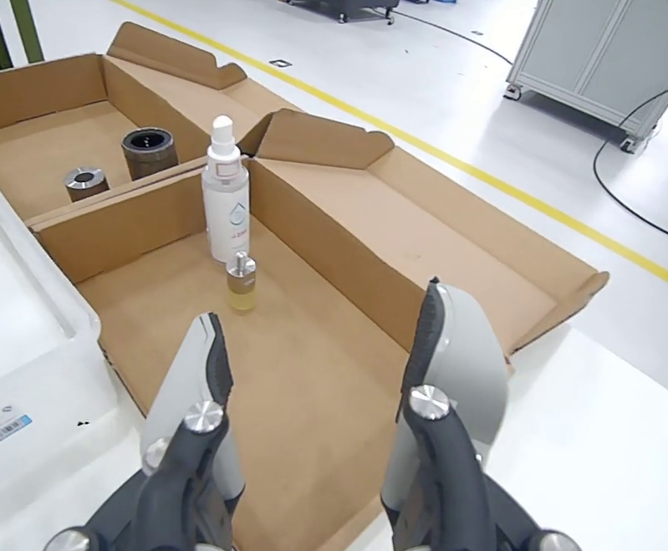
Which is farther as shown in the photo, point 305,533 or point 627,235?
point 627,235

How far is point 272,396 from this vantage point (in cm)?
31.2

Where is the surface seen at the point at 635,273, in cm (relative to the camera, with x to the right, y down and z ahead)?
(121.6, -1.2, 157.8)

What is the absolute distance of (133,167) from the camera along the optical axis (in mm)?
414

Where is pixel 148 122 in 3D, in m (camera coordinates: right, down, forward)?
(-0.247, -0.202, 0.540)

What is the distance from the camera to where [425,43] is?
346.3 centimetres

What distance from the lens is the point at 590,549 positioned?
261 mm

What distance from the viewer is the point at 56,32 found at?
8.198 ft

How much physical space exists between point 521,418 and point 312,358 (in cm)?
19.0

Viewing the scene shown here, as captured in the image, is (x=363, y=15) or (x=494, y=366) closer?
(x=494, y=366)

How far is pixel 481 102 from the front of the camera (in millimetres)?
2658

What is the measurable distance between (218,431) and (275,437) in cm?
22.5

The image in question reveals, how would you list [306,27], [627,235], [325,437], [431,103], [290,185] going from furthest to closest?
[306,27] > [431,103] > [627,235] > [290,185] > [325,437]

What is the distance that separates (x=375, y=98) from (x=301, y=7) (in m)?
1.916

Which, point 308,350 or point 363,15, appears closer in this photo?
point 308,350

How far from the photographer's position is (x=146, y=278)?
0.379m

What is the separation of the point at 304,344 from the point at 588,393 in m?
0.272

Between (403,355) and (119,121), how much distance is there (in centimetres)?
50.9

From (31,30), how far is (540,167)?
2138mm

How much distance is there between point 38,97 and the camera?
0.540m

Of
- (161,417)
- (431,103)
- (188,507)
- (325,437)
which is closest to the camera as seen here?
(188,507)

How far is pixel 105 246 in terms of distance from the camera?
0.364 meters

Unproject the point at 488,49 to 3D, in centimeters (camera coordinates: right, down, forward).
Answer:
(135.5, -199.5, 363.8)
